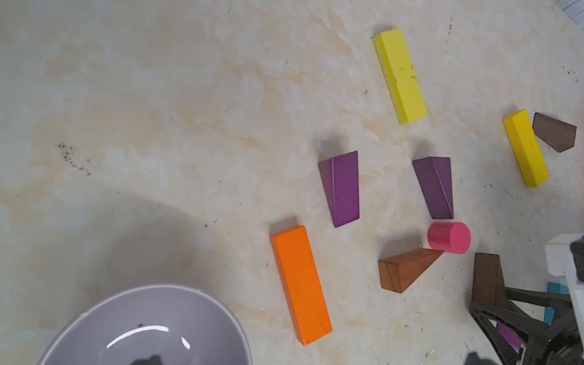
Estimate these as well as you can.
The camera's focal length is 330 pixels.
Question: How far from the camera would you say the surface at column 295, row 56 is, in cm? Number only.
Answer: 31.0

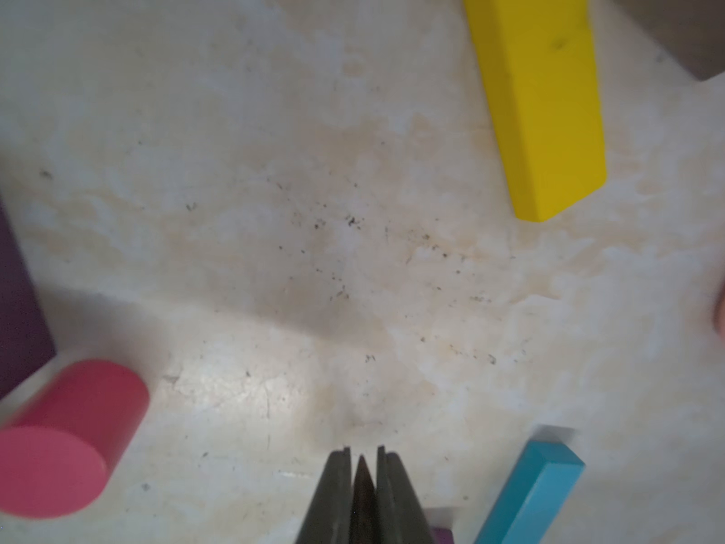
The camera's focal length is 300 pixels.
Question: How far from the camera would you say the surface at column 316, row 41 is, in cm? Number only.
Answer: 9.0

